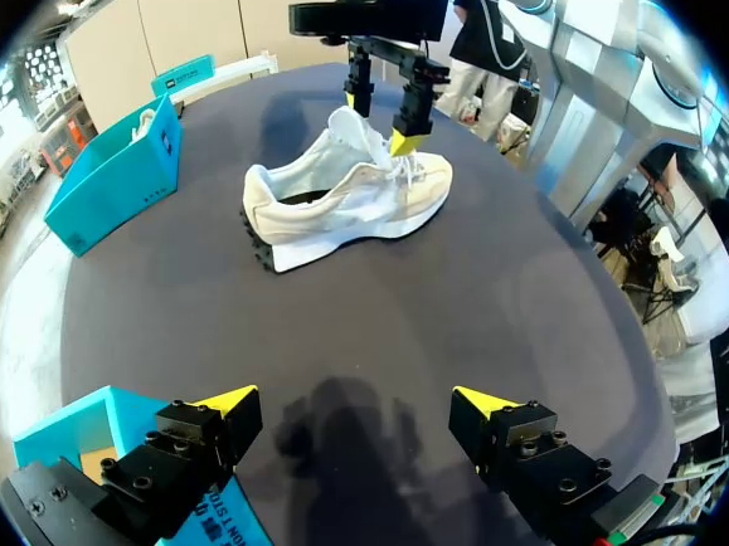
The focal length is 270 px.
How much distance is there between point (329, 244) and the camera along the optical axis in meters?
0.313

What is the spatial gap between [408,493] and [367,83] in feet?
1.368

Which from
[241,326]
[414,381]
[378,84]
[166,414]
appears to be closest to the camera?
[166,414]

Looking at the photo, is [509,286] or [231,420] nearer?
[231,420]

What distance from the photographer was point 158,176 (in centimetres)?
35.5

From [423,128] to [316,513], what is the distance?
0.360 meters

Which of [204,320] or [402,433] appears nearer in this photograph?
[402,433]

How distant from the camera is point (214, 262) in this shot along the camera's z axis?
1.040ft

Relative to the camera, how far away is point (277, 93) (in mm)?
644

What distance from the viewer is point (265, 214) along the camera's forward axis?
24.9cm

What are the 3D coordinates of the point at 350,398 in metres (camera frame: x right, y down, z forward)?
(-0.013, 0.121, 0.239)

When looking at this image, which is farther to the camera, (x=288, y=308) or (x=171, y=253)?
(x=171, y=253)

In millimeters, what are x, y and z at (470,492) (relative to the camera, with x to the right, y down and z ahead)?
(110, 218, 184)

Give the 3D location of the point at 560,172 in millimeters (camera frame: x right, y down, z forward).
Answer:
(571, -301, 580)

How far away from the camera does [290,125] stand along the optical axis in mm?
515

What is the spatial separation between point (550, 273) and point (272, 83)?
3.159 ft

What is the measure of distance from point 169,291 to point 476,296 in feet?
1.317

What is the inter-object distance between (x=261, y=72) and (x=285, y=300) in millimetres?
1926

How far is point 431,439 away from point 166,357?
31.2 cm

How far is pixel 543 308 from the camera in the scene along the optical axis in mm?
297

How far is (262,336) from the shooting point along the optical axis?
0.268 m

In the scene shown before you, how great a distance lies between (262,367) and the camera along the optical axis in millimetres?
250

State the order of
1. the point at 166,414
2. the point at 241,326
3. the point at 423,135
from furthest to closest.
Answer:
1. the point at 241,326
2. the point at 423,135
3. the point at 166,414
